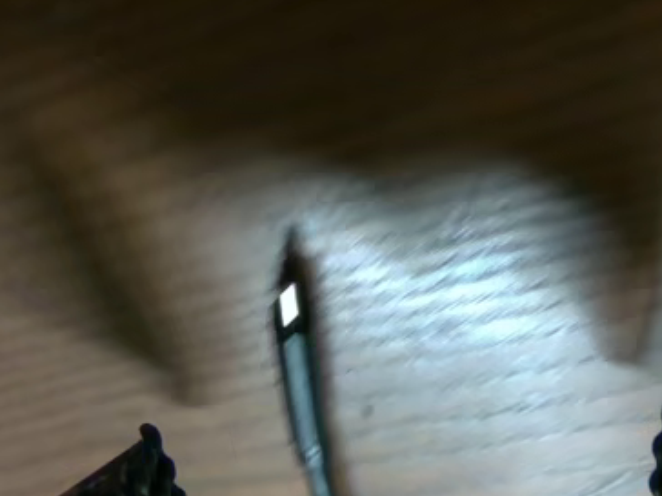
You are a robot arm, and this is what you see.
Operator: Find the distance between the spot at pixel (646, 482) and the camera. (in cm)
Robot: 8.0 cm from the camera.
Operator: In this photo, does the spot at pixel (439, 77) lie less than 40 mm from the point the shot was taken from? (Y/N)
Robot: N.
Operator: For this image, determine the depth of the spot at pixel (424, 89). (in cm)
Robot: About 7.8 cm.
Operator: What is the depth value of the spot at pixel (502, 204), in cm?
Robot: 8.5 cm, roughly.
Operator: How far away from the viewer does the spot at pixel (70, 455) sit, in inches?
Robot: About 4.7 in from the camera.
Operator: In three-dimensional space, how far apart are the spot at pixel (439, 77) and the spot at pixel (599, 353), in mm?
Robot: 56 mm or so.
